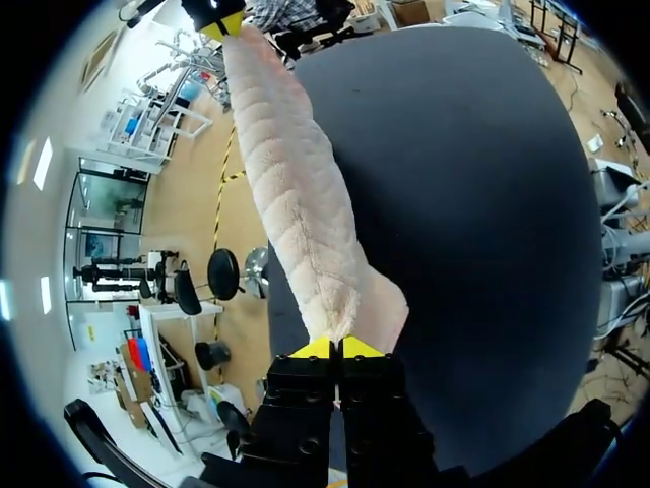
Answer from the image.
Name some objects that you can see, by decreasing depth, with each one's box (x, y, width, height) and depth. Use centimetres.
black trash bin: [195, 341, 36, 30], 149.8 cm
black office chair: [174, 247, 94, 68], 115.0 cm

